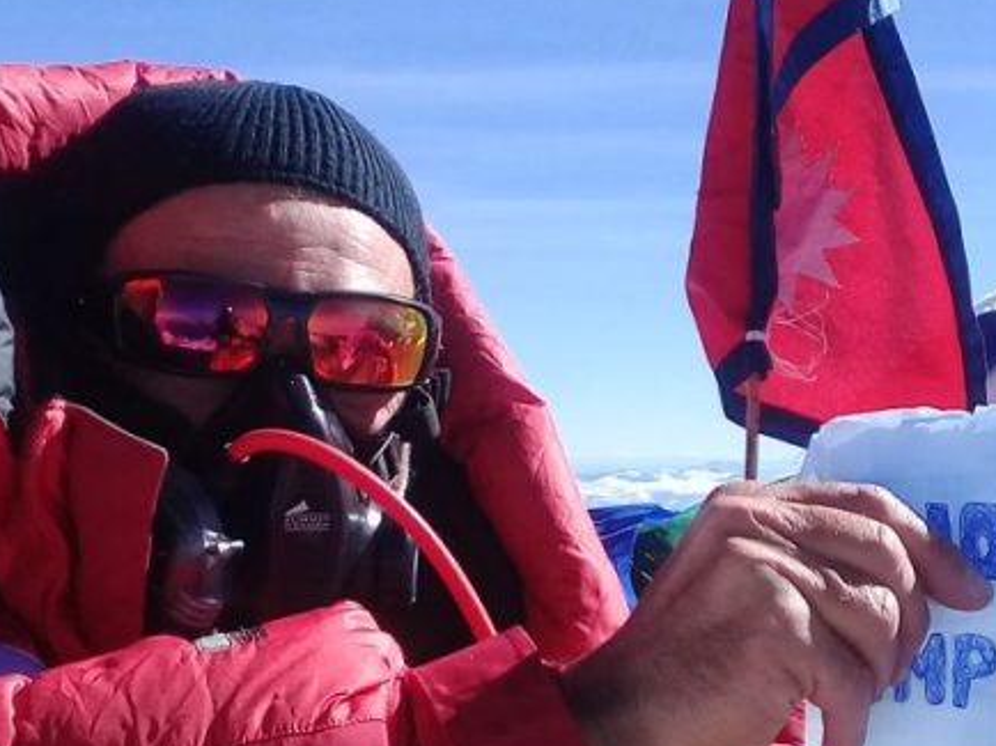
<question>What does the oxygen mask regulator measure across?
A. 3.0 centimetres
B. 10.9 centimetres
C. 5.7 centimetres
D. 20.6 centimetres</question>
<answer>B. 10.9 centimetres</answer>
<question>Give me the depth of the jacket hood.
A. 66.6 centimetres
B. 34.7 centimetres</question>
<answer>A. 66.6 centimetres</answer>
